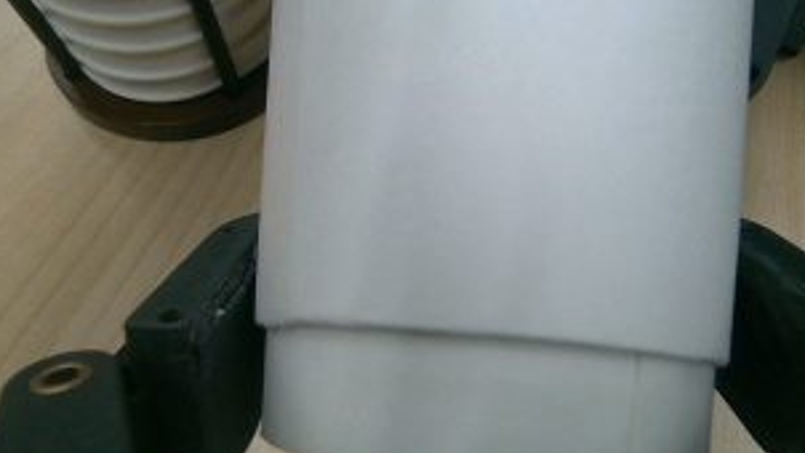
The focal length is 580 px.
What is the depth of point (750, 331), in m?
0.082
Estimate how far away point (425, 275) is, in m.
0.061
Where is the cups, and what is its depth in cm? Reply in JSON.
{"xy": [499, 161], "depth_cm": 6.0}
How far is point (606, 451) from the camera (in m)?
0.061
